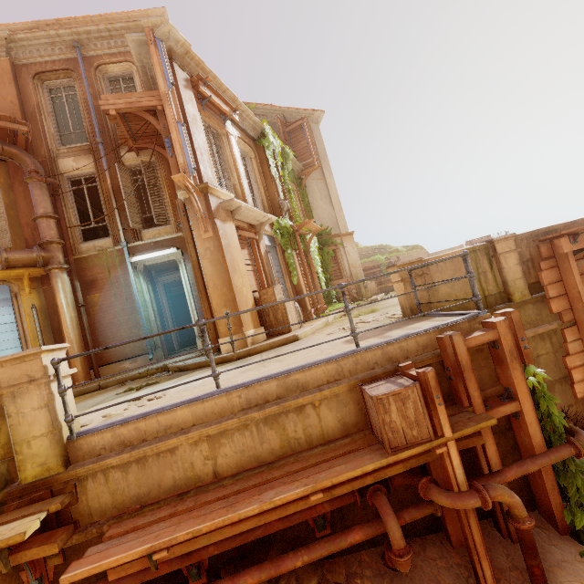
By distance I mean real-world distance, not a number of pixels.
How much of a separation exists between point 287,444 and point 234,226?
6.62m

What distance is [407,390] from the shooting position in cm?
336

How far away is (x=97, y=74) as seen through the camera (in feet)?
37.5

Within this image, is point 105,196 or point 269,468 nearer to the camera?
point 269,468

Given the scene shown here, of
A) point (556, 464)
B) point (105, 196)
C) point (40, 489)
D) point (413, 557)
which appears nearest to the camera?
point (40, 489)

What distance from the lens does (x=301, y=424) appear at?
3.84m

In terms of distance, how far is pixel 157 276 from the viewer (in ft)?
43.5

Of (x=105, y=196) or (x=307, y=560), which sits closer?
(x=307, y=560)

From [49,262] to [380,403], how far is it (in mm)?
11416

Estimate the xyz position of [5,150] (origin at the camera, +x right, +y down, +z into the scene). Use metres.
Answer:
(-9.14, -4.52, 9.30)

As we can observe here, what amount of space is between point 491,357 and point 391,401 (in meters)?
2.03

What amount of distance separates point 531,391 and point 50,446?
20.9 feet

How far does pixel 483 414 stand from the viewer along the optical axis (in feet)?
11.8

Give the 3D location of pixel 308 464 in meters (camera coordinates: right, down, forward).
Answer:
(0.20, 2.08, 3.51)

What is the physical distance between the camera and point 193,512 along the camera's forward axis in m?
3.22

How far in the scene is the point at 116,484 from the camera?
350 cm

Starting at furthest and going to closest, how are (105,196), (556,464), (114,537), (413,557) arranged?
(105,196)
(556,464)
(413,557)
(114,537)

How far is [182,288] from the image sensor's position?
60.8ft

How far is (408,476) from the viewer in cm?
371

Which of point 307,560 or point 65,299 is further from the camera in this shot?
point 65,299

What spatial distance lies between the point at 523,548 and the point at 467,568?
0.77 meters

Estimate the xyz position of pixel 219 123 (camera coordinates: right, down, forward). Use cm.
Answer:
(-259, -600, 1041)

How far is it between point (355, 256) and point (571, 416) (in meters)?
13.8
